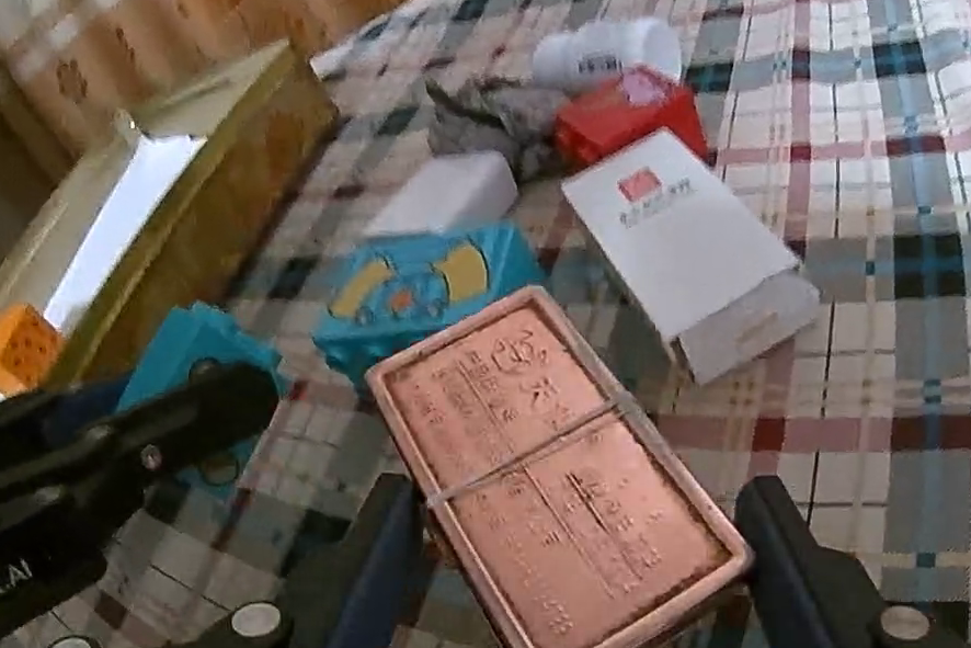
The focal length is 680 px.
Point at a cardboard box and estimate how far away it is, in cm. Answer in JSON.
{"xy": [717, 283], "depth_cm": 16.3}
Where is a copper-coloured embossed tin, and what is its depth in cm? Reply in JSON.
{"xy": [589, 545], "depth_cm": 10.5}
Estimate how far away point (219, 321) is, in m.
0.152
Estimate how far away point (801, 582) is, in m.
0.086
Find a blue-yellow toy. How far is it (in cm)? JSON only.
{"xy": [400, 287], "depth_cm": 19.7}
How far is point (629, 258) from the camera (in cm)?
18.0
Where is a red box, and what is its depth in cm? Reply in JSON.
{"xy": [643, 100], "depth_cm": 21.7}
